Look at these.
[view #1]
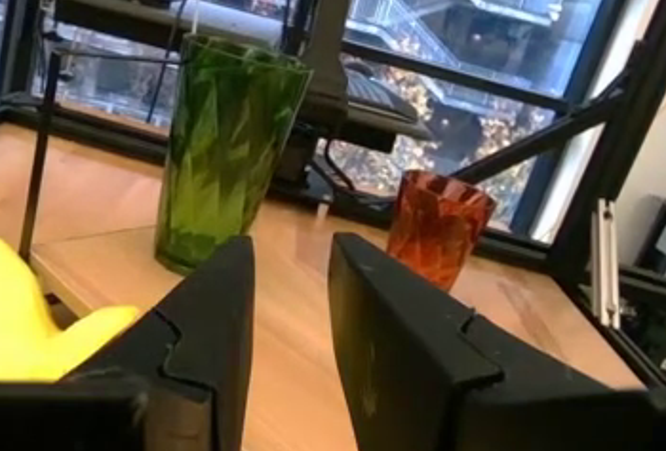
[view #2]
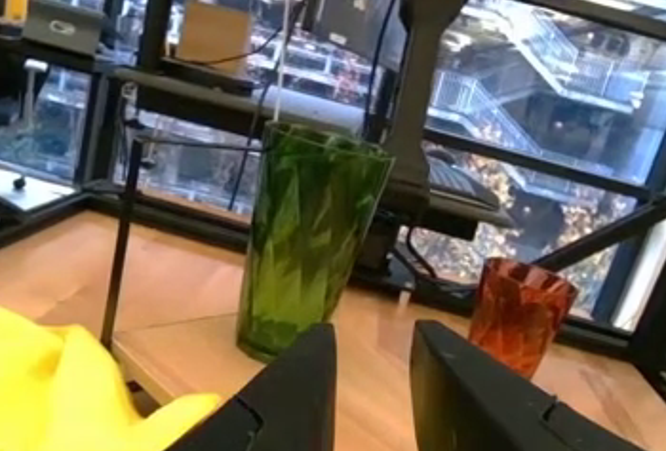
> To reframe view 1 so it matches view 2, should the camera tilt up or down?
up
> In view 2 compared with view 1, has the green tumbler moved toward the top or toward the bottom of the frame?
toward the bottom
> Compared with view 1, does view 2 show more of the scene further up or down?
up
